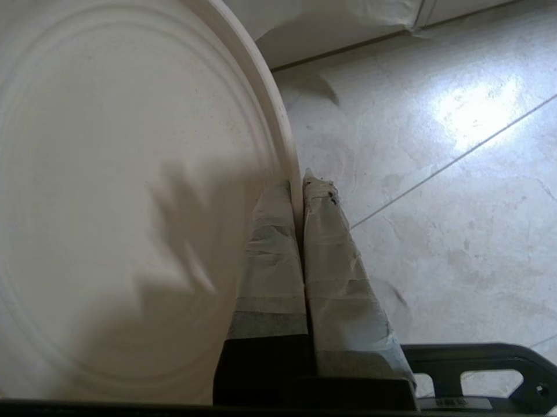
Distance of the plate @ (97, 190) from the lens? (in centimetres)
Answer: Maybe 18.6 cm.
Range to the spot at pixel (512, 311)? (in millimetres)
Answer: About 638 mm from the camera.
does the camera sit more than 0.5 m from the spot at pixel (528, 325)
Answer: Yes
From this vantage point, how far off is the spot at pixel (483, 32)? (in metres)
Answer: About 0.595 m.
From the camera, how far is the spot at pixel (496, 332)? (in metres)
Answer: Approximately 0.648 m.
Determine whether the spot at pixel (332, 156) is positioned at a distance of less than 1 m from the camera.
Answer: Yes
